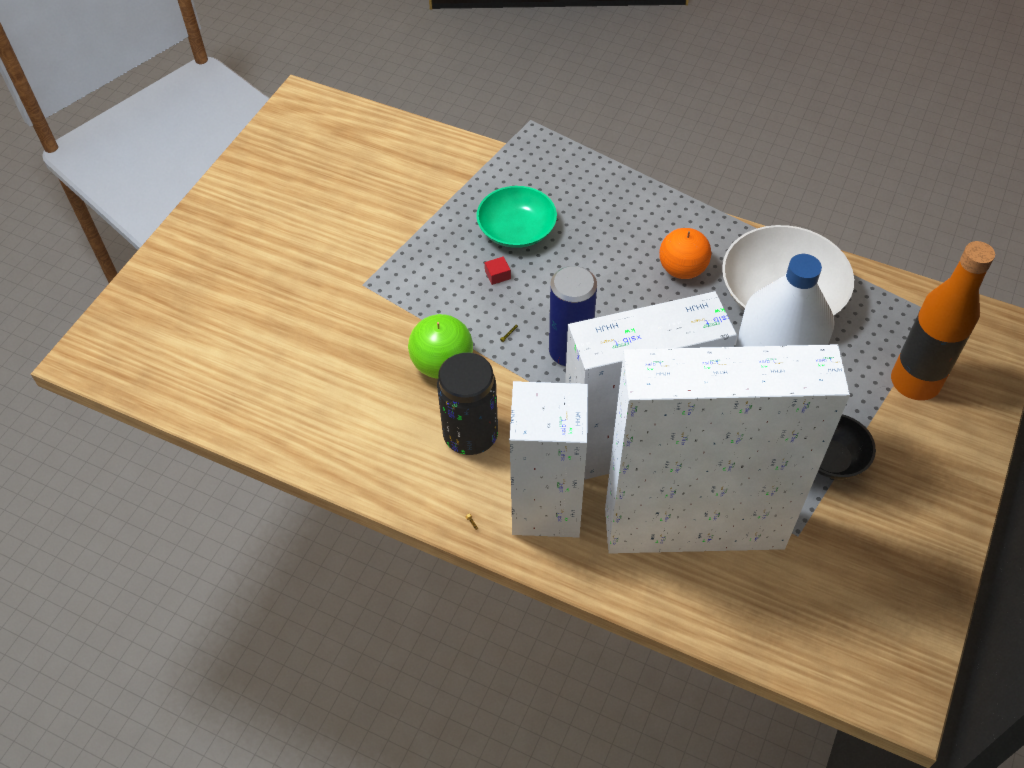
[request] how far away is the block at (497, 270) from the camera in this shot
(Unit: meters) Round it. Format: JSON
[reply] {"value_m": 1.4}
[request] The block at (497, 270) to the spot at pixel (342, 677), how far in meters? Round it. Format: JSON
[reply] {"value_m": 1.0}
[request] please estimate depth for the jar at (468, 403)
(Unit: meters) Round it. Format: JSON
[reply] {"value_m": 1.2}
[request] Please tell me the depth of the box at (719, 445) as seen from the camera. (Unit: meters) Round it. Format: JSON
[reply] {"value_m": 1.0}
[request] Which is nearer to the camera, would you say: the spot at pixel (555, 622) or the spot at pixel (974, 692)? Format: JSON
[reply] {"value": "spot at pixel (974, 692)"}
